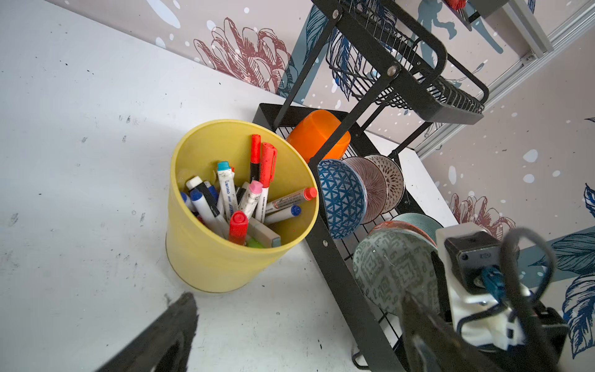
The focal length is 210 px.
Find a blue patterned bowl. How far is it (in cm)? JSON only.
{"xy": [341, 185], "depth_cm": 31.5}
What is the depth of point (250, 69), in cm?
54.1
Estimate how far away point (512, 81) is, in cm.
64.8
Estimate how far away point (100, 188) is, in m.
0.24
